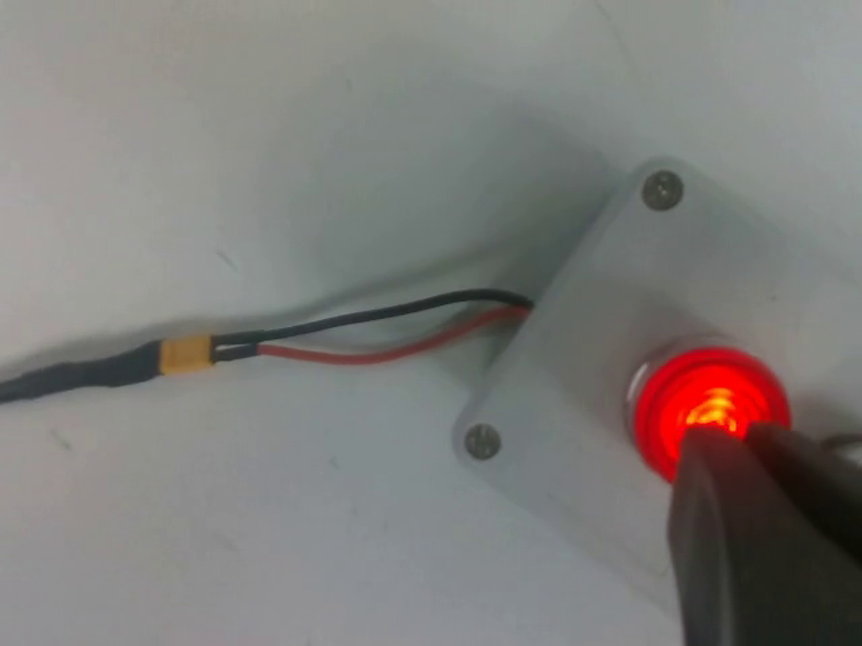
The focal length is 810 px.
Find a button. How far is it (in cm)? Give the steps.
Location: (702, 399)
Edges: (632, 435), (769, 369)
Apparent size = sqrt((769 - 632)**2 + (435 - 369)**2) = 152 px
Physical size ~ 2.6 cm
Distance = focal length * physical size / apparent size = 810 * 2.6 / 152 = 13.9 cm
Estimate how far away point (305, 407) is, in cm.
24.4
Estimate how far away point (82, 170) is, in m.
0.252
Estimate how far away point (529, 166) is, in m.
0.228
